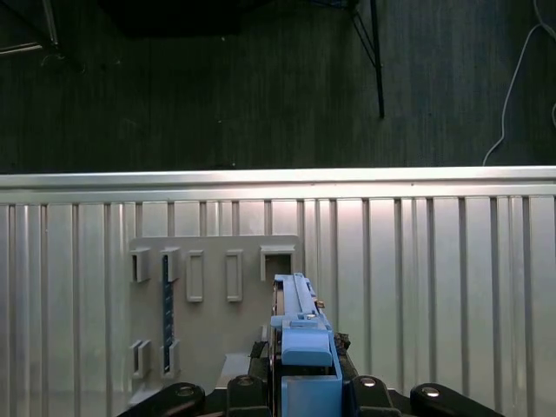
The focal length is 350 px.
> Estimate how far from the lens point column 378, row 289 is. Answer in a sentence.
Its depth is about 0.4 metres.
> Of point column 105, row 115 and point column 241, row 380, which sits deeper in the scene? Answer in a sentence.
Point column 105, row 115 is farther.
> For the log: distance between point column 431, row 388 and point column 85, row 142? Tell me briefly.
1.4 metres or so.
